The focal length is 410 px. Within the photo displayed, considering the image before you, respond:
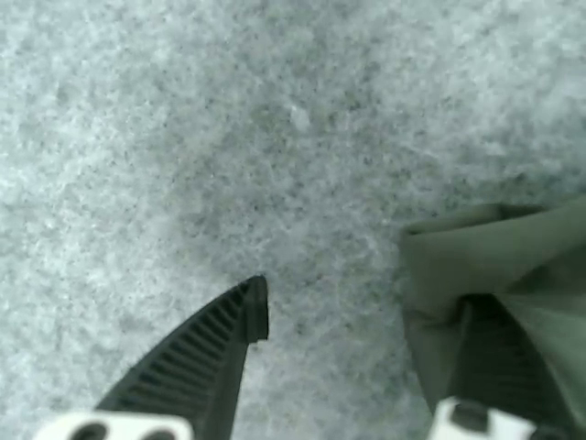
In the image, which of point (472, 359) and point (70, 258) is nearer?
point (472, 359)

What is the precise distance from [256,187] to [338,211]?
2.5 centimetres

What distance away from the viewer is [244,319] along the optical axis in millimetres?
110

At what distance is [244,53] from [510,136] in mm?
77

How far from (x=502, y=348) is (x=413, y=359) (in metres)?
0.038

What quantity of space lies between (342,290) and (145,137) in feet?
0.242

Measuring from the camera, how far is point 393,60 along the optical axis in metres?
0.113

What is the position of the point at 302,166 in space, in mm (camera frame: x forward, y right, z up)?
(119, 3, 16)

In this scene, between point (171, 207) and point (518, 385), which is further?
point (171, 207)

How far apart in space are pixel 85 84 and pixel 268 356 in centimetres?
9.7

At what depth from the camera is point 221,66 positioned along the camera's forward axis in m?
0.116

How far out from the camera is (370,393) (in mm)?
130

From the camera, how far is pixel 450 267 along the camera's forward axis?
0.108 meters

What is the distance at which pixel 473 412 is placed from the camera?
0.244ft

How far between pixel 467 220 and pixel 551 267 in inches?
0.95

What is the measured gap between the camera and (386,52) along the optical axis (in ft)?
0.372

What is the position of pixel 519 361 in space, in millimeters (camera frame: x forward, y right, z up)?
(88, 48, -30)

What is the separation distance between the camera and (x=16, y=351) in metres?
0.134

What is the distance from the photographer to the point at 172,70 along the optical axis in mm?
117

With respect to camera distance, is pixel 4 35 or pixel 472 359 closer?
pixel 472 359

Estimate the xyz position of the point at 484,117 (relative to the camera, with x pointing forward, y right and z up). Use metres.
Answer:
(0.114, 0.053, 0.028)
